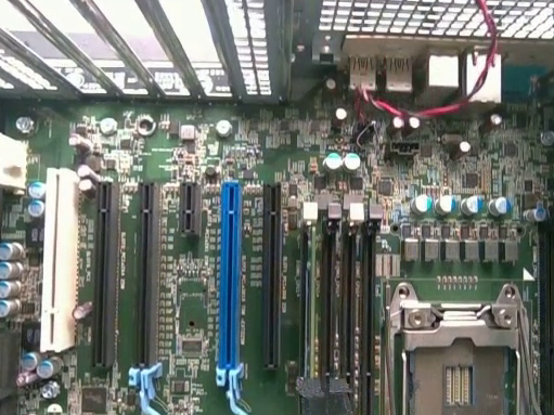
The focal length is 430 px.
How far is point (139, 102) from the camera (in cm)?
21.9
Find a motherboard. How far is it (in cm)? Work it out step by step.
Location: (208, 259)
Endpoints: (2, 297), (539, 272)
Apparent size = √((539 − 2)² + (297 − 272)²) = 538 px
Actual size ≈ 27.0 cm
Distance from the camera = focal length × actual size / apparent size = 430 × 27.0 / 538 = 21.6 cm
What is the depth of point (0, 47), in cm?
16.2
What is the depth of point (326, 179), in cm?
22.1
